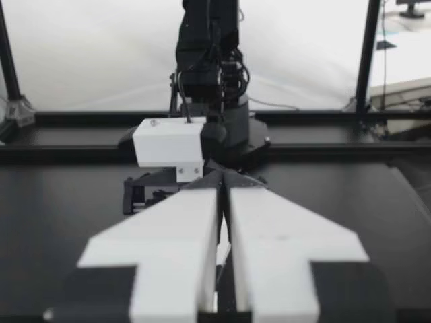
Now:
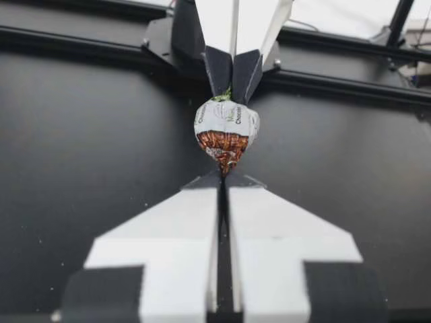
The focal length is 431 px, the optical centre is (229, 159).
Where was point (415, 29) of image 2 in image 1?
[377, 95]
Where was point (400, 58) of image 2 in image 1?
[370, 120]
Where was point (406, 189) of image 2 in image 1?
[382, 218]
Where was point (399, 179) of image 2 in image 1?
[375, 211]
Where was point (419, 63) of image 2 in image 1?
[388, 121]
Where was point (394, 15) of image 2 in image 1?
[357, 88]
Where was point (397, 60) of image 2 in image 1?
[368, 122]
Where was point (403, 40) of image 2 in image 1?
[369, 105]
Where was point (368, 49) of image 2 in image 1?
[341, 117]
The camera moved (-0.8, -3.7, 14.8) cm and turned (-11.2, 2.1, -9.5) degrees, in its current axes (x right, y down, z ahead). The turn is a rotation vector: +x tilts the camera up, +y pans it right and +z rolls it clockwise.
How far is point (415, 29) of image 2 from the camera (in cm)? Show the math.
Same point in image 1: (377, 95)
Lens distortion: small
Without the rotation = (377, 95) rotated by (11.2, -2.1, 9.5) degrees = (381, 32)
Parallax in x = 381 − 415 = -34 px
Pixels from centre = 381 − 229 = 152 px
Depth = (focal length × move right − pixels from centre × move ahead) ÷ parallax = (431 × (-0.8) − 152 × 14.8) ÷ (-34) = (-344.8 − 2249.6) ÷ (-34) = -2594.4 ÷ (-34) = 76.3 cm
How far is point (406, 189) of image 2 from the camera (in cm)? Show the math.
Same point in image 1: (382, 218)
Lens distortion: small
Without the rotation = (382, 218) rotated by (11.2, -2.1, 9.5) degrees = (358, 156)
Parallax in x = 358 − 406 = -48 px
Pixels from centre = 358 − 229 = 129 px
Depth = (focal length × move right − pixels from centre × move ahead) ÷ parallax = (431 × (-0.8) − 129 × 14.8) ÷ (-48) = (-344.8 − 1909.2) ÷ (-48) = -2254 ÷ (-48) = 47.0 cm
